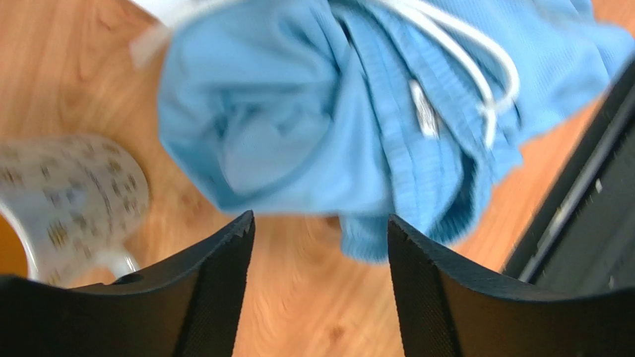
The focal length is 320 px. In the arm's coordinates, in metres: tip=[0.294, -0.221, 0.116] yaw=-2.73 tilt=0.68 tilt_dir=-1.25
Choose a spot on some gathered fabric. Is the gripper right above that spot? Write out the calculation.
Gathered fabric: pixel (353, 109)
Going straight down, the gripper lands at: (315, 196)
Gap right in the picture ≈ 0.021 m
Gap up in the picture ≈ 0.052 m
Picture right, in the arm's axes = (cos(yaw), sin(yaw)) = (cos(-2.73), sin(-2.73)) = (-0.916, -0.400)
Picture up, in the arm's axes = (-sin(yaw), cos(yaw)) = (0.400, -0.916)
Move = gap right * picture right + gap up * picture up = 0.021 * (-0.916, -0.400) + 0.052 * (0.400, -0.916) = (0.002, -0.056) m
Target = tip + move = (0.294, -0.221) + (0.002, -0.056) = (0.296, -0.277) m
Distance to move = sqrt(0.002^2 + (-0.056)^2) = 0.056 m
Lined up (within 0.02 m)? 0.056 >= 0.02, so no
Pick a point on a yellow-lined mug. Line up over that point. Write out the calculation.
Yellow-lined mug: pixel (73, 184)
Going straight down, the gripper lands at: (315, 196)
Gap right in the picture ≈ -0.126 m
Gap up in the picture ≈ 0.014 m
Picture right, in the arm's axes = (cos(yaw), sin(yaw)) = (cos(-2.73), sin(-2.73)) = (-0.916, -0.400)
Picture up, in the arm's axes = (-sin(yaw), cos(yaw)) = (0.400, -0.916)
Move = gap right * picture right + gap up * picture up = -0.126 * (-0.916, -0.400) + 0.014 * (0.400, -0.916) = (0.121, 0.038) m
Target = tip + move = (0.294, -0.221) + (0.121, 0.038) = (0.415, -0.183) m
Distance to move = sqrt(0.121^2 + 0.038^2) = 0.127 m
Lined up to begin with (within 0.02 m)? 0.127 >= 0.02, so no
